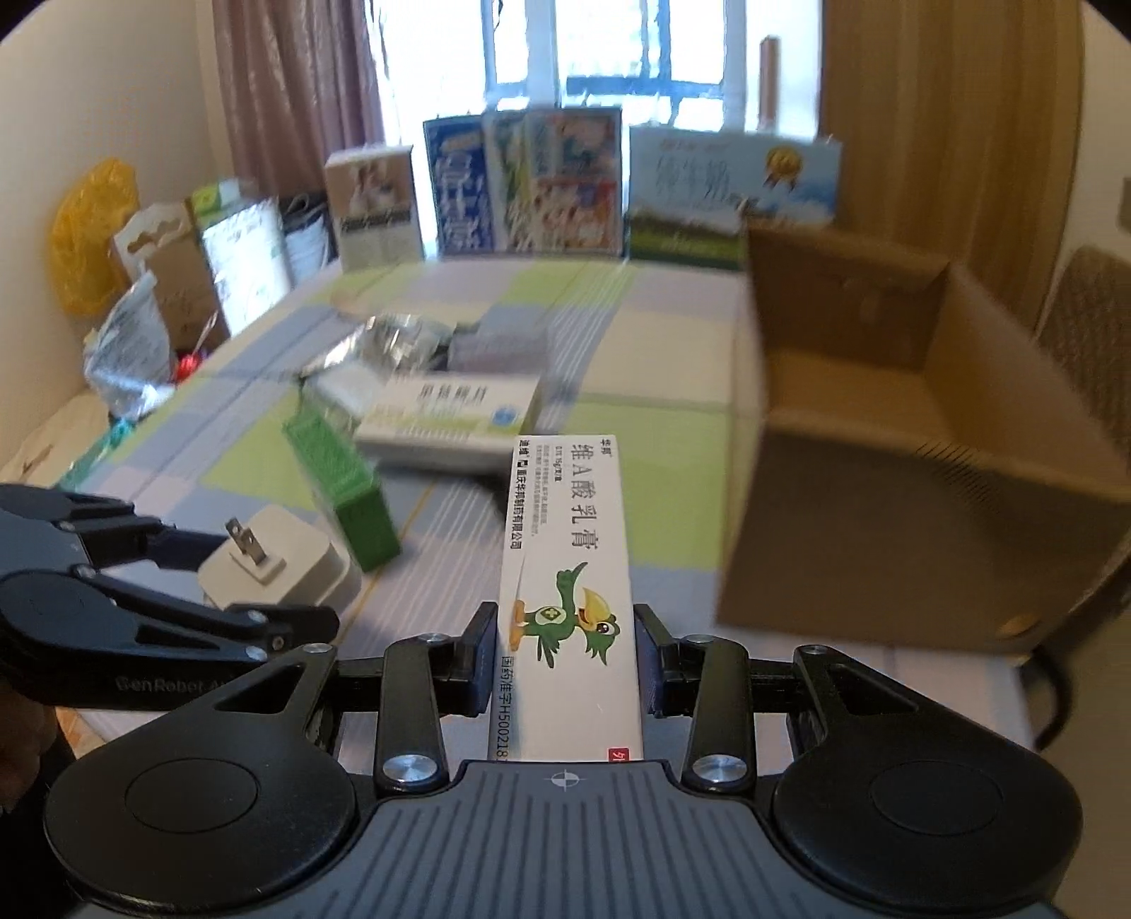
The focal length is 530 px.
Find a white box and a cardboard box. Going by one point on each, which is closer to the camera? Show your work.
White box: pixel (567, 691), depth ≈ 11.2 cm
Cardboard box: pixel (924, 486), depth ≈ 17.3 cm
Compare the depths: 11.2 < 17.3
Answer: white box
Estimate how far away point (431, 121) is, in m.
0.567
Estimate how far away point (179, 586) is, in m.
0.289
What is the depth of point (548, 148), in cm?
57.6
